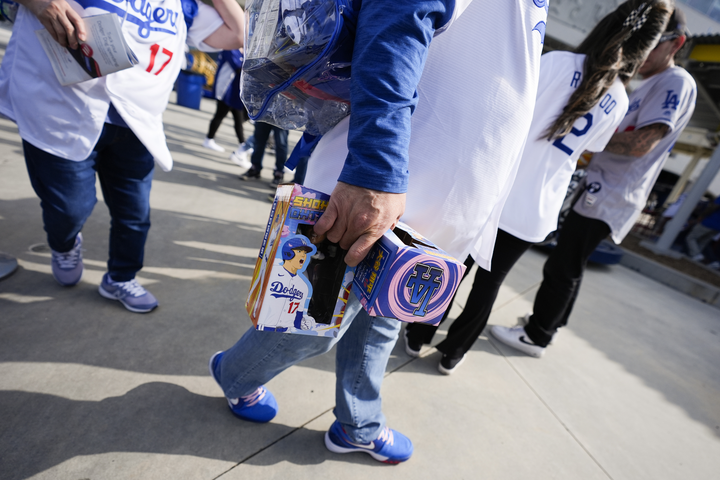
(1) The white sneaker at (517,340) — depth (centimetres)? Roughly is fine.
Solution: 186
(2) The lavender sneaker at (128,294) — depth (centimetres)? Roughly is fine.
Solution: 142
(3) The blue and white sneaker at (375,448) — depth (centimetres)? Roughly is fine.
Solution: 112
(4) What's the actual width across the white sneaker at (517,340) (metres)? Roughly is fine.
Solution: 0.10
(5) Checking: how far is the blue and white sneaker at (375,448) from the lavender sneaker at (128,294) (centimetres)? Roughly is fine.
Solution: 94
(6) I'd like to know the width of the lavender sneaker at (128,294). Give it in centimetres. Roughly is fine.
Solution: 10
